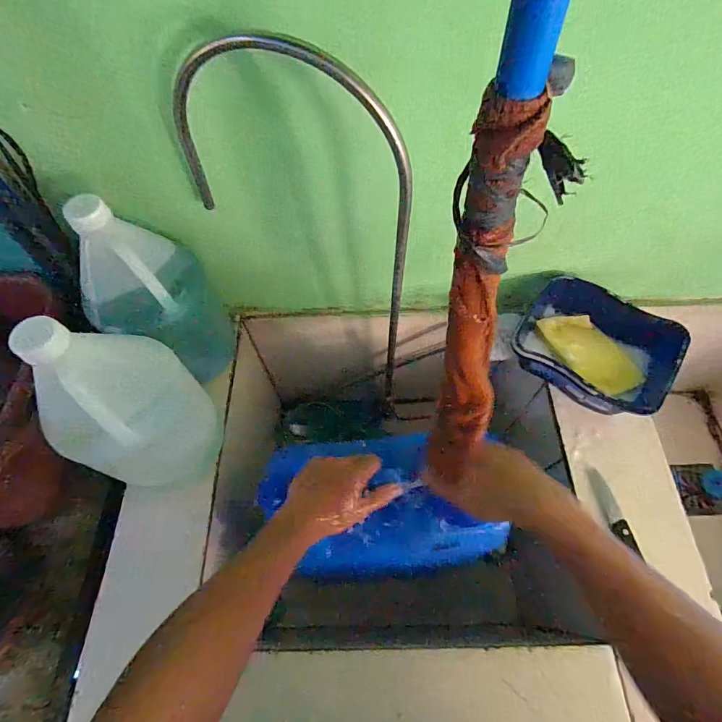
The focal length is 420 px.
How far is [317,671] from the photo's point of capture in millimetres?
483

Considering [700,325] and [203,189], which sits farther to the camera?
[700,325]

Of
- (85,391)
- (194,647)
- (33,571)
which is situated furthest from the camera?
(33,571)

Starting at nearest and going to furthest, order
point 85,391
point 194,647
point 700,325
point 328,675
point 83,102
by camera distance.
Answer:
1. point 194,647
2. point 85,391
3. point 83,102
4. point 328,675
5. point 700,325

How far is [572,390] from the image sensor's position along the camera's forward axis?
0.60 meters

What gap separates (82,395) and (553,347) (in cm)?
59.6

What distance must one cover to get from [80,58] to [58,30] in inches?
0.91

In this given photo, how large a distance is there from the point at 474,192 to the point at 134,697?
0.40m

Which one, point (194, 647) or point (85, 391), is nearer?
point (194, 647)

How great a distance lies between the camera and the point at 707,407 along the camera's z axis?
0.99 m

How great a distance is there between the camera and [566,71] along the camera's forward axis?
0.17m

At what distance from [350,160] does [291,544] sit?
42.9cm

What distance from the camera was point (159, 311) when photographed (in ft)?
1.64

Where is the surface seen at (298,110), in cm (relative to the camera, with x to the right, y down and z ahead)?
(-6.5, -26.1, 43.7)

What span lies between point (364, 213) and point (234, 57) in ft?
0.75

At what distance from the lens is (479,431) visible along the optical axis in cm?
40.1

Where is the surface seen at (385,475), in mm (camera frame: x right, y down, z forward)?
(30, 138, 505)

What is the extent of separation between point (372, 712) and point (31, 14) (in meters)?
0.76

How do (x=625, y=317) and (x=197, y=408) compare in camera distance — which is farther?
(x=625, y=317)

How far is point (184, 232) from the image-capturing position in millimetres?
542

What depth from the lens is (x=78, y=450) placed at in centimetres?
41.5

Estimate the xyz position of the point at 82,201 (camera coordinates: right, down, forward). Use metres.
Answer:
(-0.274, -0.157, 0.414)

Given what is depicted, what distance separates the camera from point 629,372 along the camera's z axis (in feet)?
2.02
